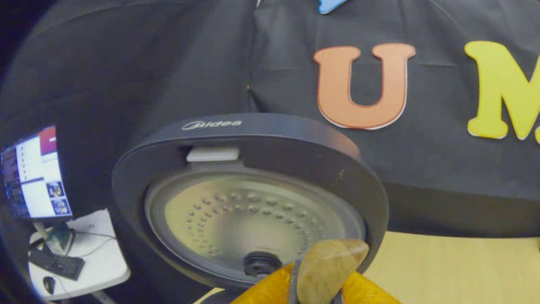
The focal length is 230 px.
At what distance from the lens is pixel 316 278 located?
8.2 cm

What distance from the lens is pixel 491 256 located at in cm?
31.3

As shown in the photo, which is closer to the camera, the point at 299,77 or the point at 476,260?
the point at 476,260

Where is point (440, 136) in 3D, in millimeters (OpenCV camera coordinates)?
(468, -68, 508)

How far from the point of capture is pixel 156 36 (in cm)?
75.8

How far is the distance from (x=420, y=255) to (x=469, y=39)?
0.72 m

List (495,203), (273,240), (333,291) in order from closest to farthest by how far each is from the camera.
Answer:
(333,291)
(273,240)
(495,203)

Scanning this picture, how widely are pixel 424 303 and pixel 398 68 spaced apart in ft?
2.32

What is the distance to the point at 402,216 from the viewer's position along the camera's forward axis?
61.1cm

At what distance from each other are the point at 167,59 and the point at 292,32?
0.52 m

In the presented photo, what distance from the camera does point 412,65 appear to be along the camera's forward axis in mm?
540

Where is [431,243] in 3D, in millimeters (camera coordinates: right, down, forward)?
(438, 276, 458)

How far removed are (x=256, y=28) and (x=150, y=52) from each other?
0.49 m

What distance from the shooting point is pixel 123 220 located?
2.614ft

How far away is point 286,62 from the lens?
2.876 ft

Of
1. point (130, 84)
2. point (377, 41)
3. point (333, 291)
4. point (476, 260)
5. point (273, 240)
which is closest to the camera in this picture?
point (333, 291)

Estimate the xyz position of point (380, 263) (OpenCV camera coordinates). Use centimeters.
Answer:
(25.9, 30.0, 43.5)

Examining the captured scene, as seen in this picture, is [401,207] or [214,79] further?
[214,79]

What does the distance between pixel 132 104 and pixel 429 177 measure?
3.693 feet

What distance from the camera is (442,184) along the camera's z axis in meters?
0.51

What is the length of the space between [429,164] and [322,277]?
0.63 metres

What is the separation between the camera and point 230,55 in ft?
3.05
